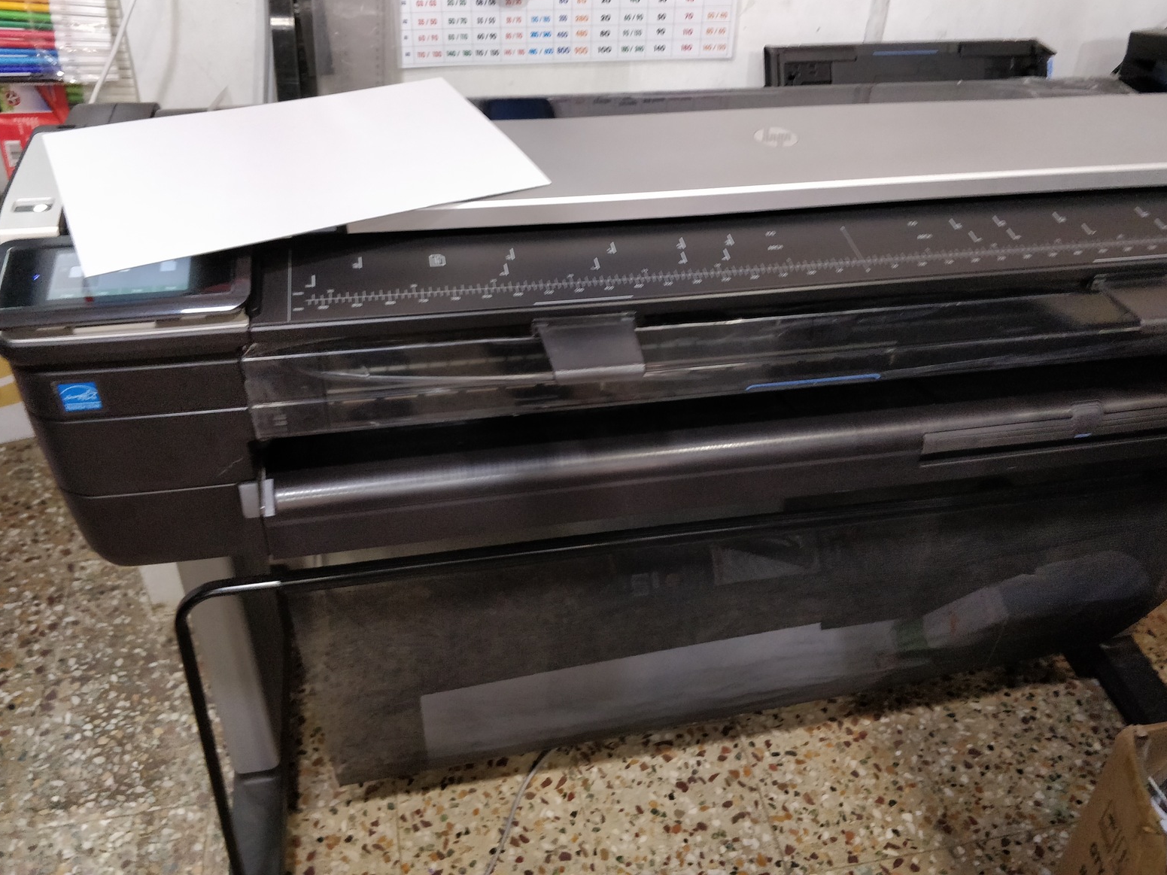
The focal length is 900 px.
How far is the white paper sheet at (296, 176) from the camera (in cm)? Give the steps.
Opposite edges: (61, 207), (492, 122)
Physical size ~ 39.2 cm
Size in pixels = sqrt((492 - 61)**2 + (207 - 122)**2) = 439 px
Distance = focal length * physical size / size in pixels = 900 * 39.2 / 439 = 80.4 cm
